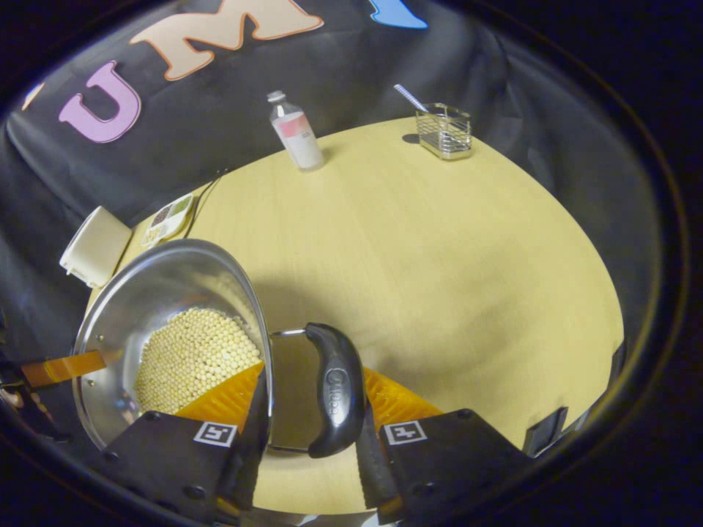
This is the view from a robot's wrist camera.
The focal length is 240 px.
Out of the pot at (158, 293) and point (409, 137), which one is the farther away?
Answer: point (409, 137)
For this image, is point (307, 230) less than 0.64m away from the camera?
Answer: yes
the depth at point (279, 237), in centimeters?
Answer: roughly 34.1cm
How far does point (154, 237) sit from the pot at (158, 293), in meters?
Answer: roughly 0.347m
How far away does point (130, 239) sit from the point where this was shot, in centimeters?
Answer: roughly 48.1cm
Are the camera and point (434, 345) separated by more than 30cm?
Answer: no
